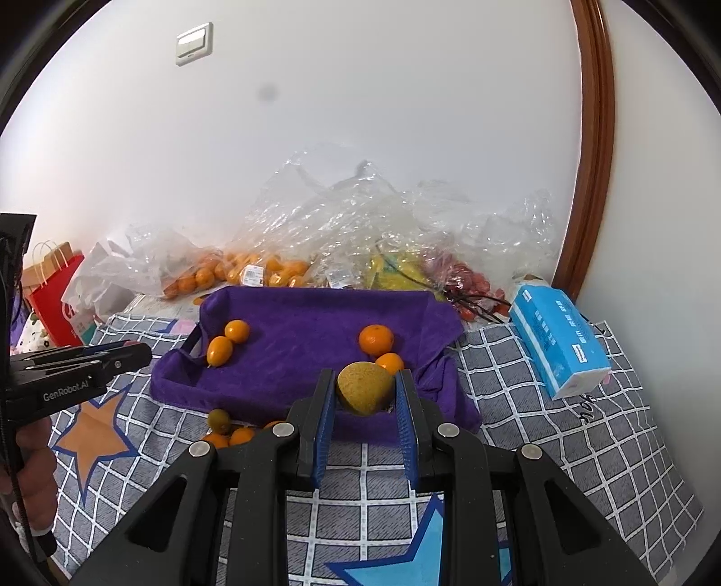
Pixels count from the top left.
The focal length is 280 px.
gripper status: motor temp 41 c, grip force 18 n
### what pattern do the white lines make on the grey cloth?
a grid of squares

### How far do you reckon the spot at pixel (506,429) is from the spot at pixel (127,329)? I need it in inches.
23.4 inches

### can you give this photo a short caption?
robot gripper holding a fruit over a table

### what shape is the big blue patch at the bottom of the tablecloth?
a star

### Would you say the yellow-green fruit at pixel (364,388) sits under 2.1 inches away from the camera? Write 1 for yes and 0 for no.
0

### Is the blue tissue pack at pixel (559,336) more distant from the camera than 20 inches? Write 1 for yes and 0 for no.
0

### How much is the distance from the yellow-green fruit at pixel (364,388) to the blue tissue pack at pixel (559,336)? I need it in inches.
11.0 inches

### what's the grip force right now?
18 n

